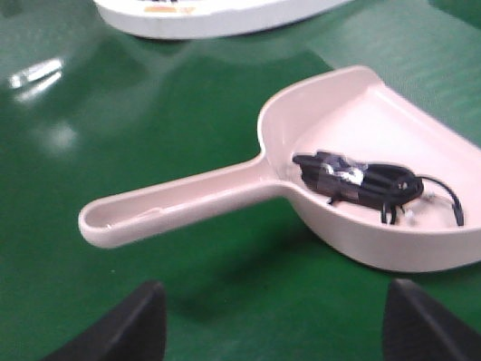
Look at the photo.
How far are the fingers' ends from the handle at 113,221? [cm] roughly 18 cm
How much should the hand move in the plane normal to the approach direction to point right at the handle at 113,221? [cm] left: 10 cm / down: 4 cm
